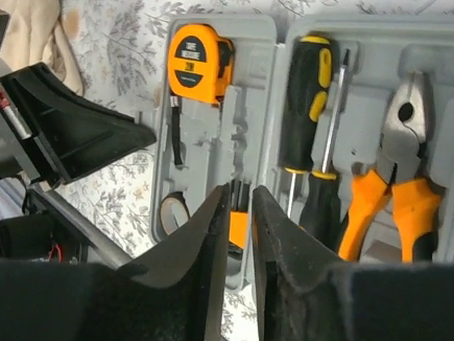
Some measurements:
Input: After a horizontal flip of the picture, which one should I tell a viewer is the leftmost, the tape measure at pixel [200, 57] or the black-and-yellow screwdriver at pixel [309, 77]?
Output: the black-and-yellow screwdriver
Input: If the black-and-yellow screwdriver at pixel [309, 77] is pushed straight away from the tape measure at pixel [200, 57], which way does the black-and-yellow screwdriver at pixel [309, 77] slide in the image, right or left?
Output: right
